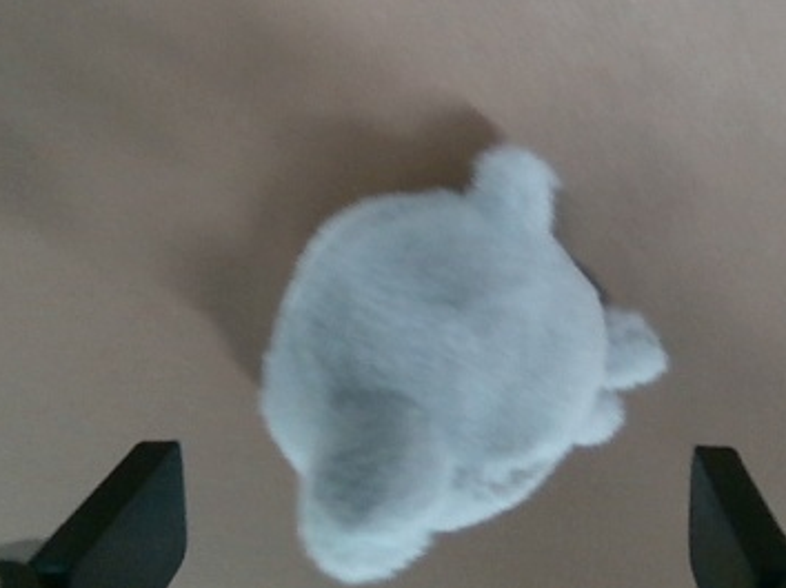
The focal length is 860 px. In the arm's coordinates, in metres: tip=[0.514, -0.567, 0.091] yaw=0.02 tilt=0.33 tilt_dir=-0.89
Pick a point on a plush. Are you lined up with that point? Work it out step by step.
Plush: at (447, 353)
Where the gripper would land: (414, 392)
Error right in the picture ≈ 0.008 m
Error up in the picture ≈ 0.007 m
Picture right, in the arm's axes = (cos(yaw), sin(yaw)) = (cos(0.02), sin(0.02)) = (1.000, 0.020)
Picture up, in the arm's axes = (-sin(yaw), cos(yaw)) = (-0.020, 1.000)
Move = error right × picture right + error up × picture up = 0.008 × (1.000, 0.020) + 0.007 × (-0.020, 1.000) = (0.008, 0.007) m
Target = tip + move = (0.514, -0.567) + (0.008, 0.007) = (0.522, -0.560) m
Distance to move = √(0.008² + 0.007²) = 0.011 m
Lined up (within 0.02 m)? 0.011 < 0.02, so yes
